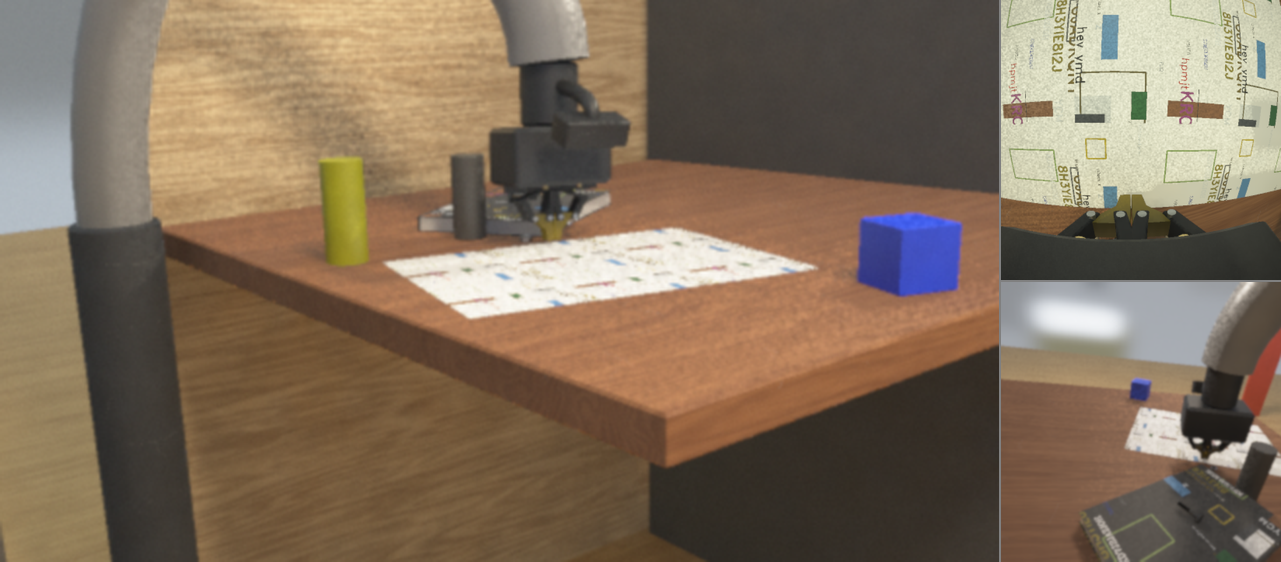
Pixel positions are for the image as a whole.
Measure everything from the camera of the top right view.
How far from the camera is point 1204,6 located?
0.081m

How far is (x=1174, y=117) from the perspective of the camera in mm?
98

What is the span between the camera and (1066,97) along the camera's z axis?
0.088 metres

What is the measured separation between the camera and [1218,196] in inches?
4.61

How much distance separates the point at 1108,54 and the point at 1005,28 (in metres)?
0.074

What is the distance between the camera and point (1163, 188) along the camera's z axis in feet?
0.359

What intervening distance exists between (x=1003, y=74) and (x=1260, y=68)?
0.170m

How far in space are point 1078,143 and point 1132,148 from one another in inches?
1.22

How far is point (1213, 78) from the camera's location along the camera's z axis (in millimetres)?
94

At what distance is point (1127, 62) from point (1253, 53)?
0.086 meters

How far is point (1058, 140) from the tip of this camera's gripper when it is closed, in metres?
0.058

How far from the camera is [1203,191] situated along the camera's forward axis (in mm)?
114

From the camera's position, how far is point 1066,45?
80 mm

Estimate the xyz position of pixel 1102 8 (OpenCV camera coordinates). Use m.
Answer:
(-0.020, -0.074, 0.076)

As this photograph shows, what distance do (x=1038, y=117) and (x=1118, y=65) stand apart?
55 mm

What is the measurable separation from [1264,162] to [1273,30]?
0.338 ft

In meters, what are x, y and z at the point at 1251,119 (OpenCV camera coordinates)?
(0.076, -0.013, 0.104)

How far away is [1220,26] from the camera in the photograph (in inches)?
3.36

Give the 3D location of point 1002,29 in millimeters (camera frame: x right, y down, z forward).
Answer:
(-87, -71, 70)
